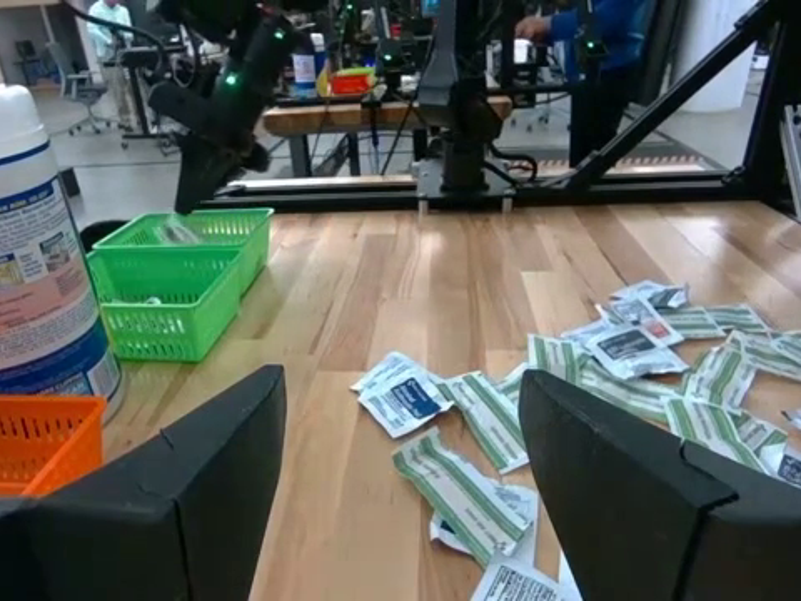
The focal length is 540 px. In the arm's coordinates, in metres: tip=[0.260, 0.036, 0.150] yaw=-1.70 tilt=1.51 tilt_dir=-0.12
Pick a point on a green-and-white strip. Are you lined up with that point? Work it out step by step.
Green-and-white strip: at (448, 478)
Going straight down, the gripper lands: below the image
Error right in the image ~ 0.024 m
Error up in the image ~ 0.147 m
Image right, in the arm's axes = (cos(yaw), sin(yaw)) = (cos(-1.70), sin(-1.70)) = (-0.129, -0.992)
Image up, in the arm's axes = (-sin(yaw), cos(yaw)) = (0.992, -0.129)
Move = error right * image right + error up * image up = 0.024 * (-0.129, -0.992) + 0.147 * (0.992, -0.129) = (0.143, -0.043) m
Target = tip + move = (0.260, 0.036) + (0.143, -0.043) = (0.403, -0.007) m
Length of the move = sqrt(0.143**2 + (-0.043)**2) = 0.149 m
Lined up (within 0.02 m)? 0.149 >= 0.02, so no
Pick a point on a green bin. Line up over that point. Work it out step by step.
Green bin: at (169, 331)
Going straight down, the gripper lands: below the image
Error right in the image ~ -0.173 m
Error up in the image ~ 0.284 m
Image right, in the arm's axes = (cos(yaw), sin(yaw)) = (cos(-1.70), sin(-1.70)) = (-0.129, -0.992)
Image up, in the arm's axes = (-sin(yaw), cos(yaw)) = (0.992, -0.129)
Move = error right * image right + error up * image up = -0.173 * (-0.129, -0.992) + 0.284 * (0.992, -0.129) = (0.304, 0.135) m
Target = tip + move = (0.260, 0.036) + (0.304, 0.135) = (0.564, 0.171) m
Length of the move = sqrt(0.304**2 + 0.135**2) = 0.333 m
Lined up to begin with (within 0.02 m)? 0.333 >= 0.02, so no
